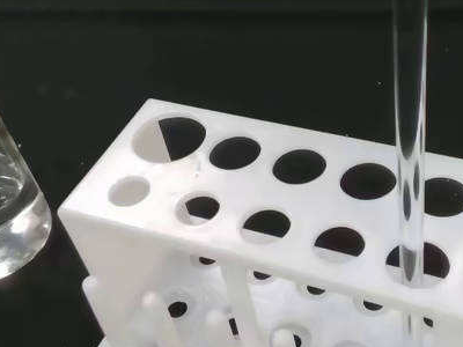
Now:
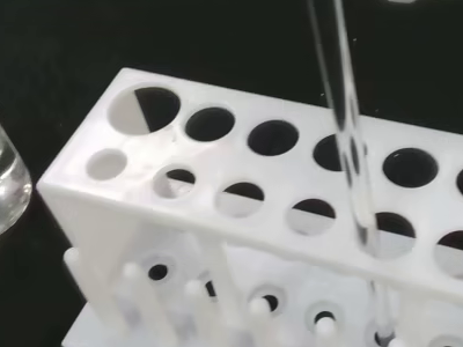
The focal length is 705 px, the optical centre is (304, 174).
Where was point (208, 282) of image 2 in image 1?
[231, 319]
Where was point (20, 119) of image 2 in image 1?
[43, 156]
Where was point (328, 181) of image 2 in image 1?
[356, 209]
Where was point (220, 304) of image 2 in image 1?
[242, 342]
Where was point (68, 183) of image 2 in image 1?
[90, 209]
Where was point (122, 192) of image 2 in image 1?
[144, 219]
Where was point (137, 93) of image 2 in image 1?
[161, 123]
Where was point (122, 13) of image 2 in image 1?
[147, 55]
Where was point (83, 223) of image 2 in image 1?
[104, 253]
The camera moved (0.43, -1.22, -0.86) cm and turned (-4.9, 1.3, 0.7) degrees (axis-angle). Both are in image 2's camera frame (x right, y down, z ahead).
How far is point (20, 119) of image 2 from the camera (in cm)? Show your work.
Same point in image 1: (43, 156)
Lens distortion: small
Without the rotation = (43, 156) rotated by (4.9, -1.3, -0.7) degrees = (23, 98)
Shift in y = 98 − 119 = -21 px
Pixels from centre = 98 − 174 = -76 px
Depth = (focal length × move down − pixels from centre × move ahead) / shift = (705 × (-1.22) − (-76) × (-0.86)) / (-21) = (-860.1 − 65.36) / (-21) = -925.46 / (-21) = 44.1 cm
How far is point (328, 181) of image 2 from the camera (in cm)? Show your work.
Same point in image 1: (356, 209)
Lens distortion: small
Without the rotation = (356, 209) rotated by (4.9, -1.3, -0.7) degrees = (340, 148)
Shift in y = 148 − 181 = -33 px
Pixels from centre = 148 − 174 = -26 px
Depth = (focal length × move down − pixels from centre × move ahead) / shift = (705 × (-1.22) − (-26) × (-0.86)) / (-33) = (-860.1 − 22.36) / (-33) = -882.46 / (-33) = 26.7 cm
